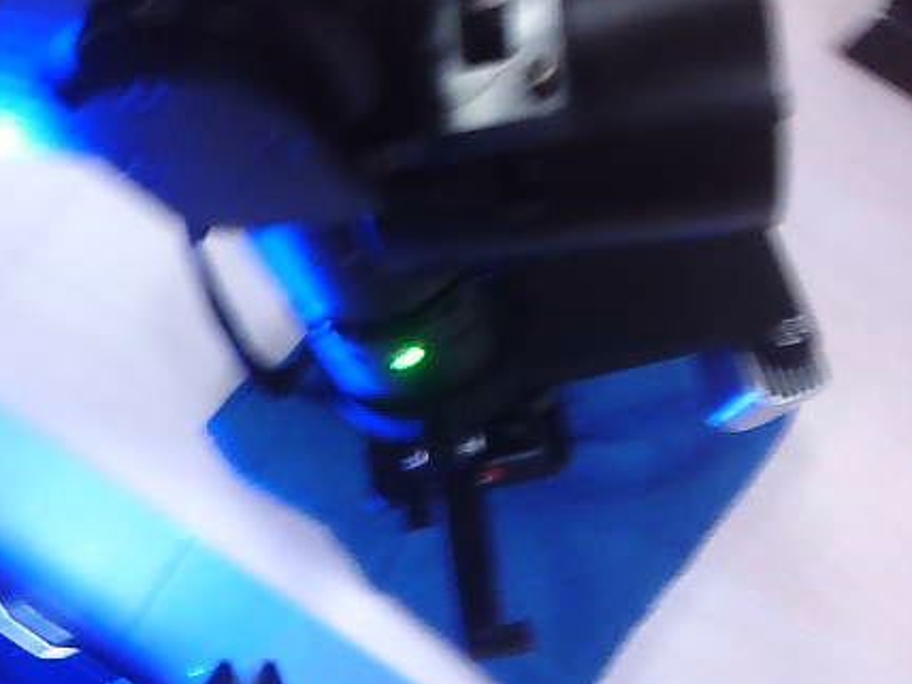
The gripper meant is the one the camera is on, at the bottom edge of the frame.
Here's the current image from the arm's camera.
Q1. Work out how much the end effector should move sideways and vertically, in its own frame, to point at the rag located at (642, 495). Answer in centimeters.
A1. 11.5 cm to the right, 16.0 cm down.

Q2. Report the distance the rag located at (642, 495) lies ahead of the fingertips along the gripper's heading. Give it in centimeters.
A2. Approx. 19.9 cm.

